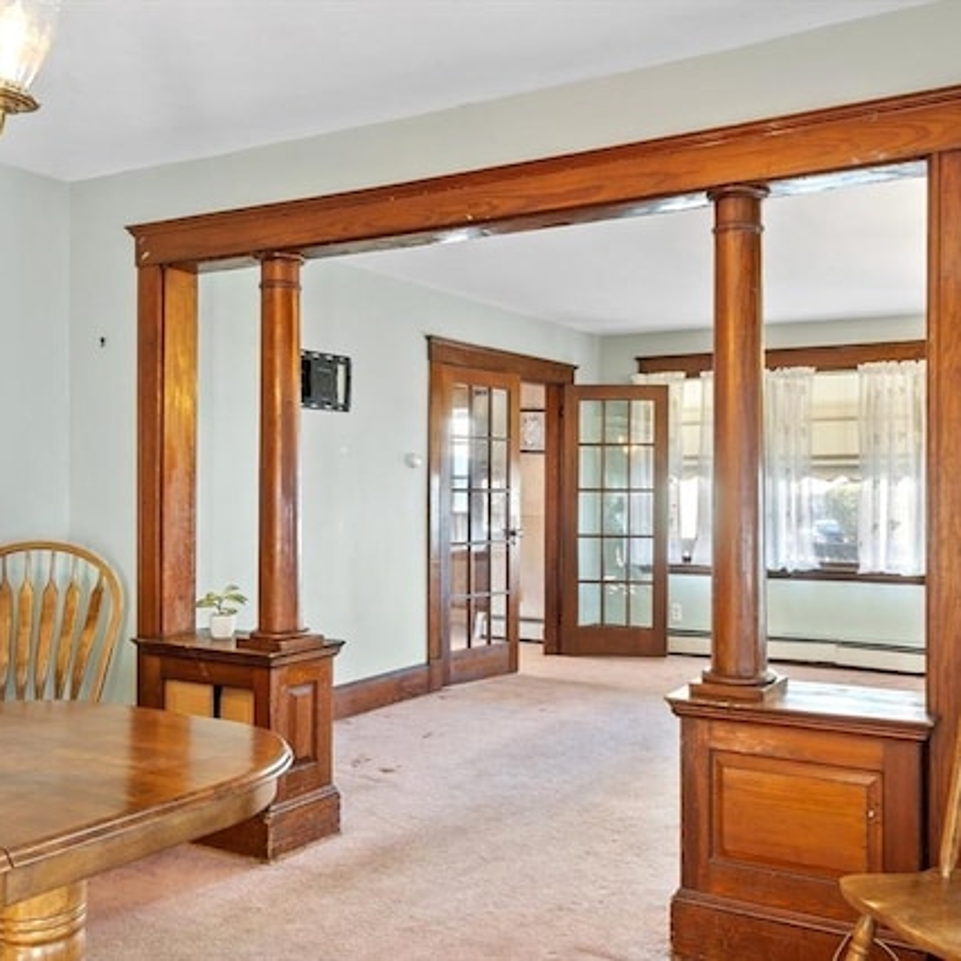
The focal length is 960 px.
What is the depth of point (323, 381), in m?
5.002
